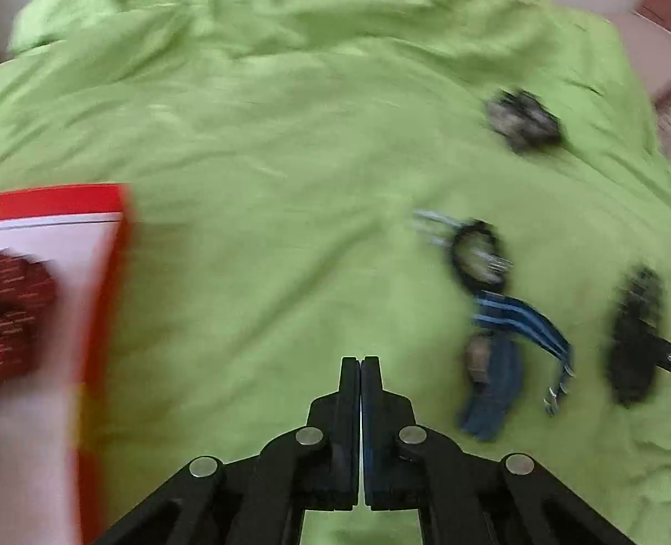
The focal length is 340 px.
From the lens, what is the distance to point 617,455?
13.5cm

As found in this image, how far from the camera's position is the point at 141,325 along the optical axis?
14.9cm

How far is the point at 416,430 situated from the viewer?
0.254 ft

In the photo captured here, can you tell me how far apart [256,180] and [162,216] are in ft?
0.22

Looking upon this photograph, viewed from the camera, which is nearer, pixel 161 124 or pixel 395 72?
pixel 161 124

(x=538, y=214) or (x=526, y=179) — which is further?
(x=526, y=179)

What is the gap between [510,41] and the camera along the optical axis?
13.68 inches

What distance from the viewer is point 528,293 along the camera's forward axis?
0.20 meters

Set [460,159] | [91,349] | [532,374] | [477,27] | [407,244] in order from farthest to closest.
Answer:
[477,27] > [460,159] > [407,244] > [532,374] > [91,349]

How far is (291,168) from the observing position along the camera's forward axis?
23.1 cm

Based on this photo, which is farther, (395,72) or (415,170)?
(395,72)

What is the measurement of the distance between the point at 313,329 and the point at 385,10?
0.39 m

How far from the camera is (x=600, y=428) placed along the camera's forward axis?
146 millimetres

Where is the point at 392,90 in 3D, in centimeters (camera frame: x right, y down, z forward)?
(5.9, -20.2, 33.6)

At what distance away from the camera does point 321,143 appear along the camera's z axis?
0.25 metres

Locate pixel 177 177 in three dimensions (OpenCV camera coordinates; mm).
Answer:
(-110, -66, 212)

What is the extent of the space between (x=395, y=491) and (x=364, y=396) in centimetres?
3.5

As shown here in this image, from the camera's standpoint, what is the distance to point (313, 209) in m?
0.21

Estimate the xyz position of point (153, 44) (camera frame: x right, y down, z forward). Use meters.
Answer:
(-0.228, -0.276, 0.303)

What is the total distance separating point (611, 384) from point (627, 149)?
0.37m

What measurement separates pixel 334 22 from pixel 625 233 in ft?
1.36

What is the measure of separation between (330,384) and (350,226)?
9.9 cm

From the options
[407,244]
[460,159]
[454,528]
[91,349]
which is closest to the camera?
[454,528]
